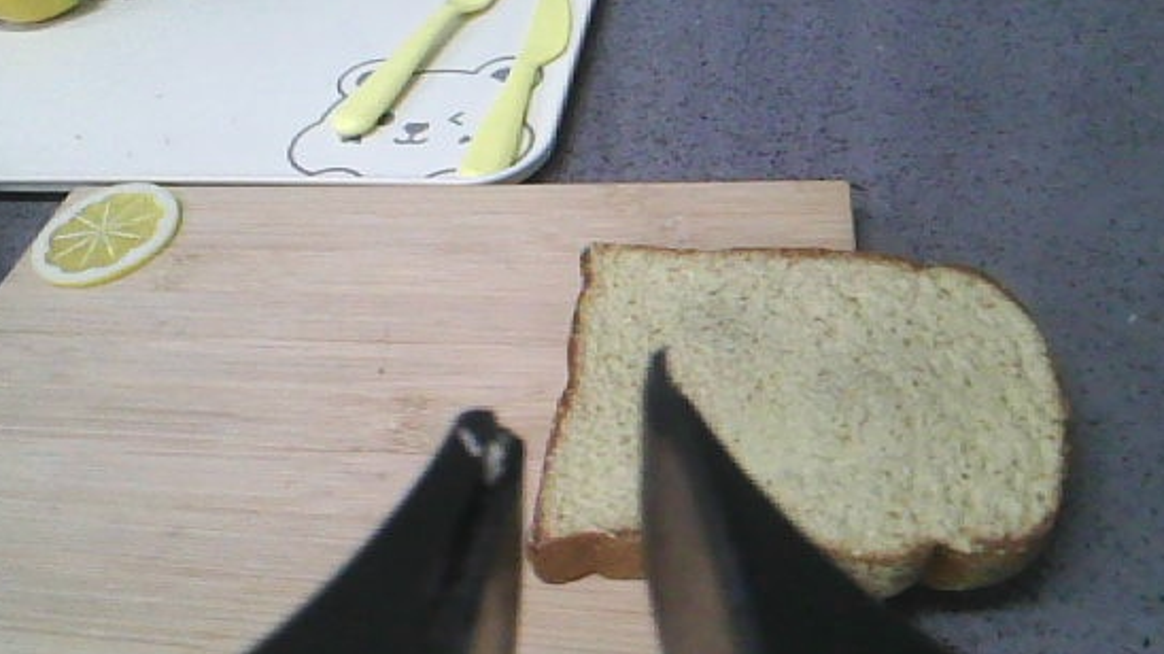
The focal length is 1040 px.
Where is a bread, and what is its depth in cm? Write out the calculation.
Position in the image: (882, 389)
Endpoints: (557, 410), (1064, 433)
Size in pixels = sqrt((1064 - 557)**2 + (433 - 410)**2) = 508 px
True size ~ 14.0 cm
Distance = focal length * true size / size in pixels = 1040 * 14.0 / 508 = 28.7 cm
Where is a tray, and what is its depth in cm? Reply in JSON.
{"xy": [187, 75], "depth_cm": 54.1}
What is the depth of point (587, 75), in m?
0.500
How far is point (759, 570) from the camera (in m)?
0.078
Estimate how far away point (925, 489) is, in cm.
27.6
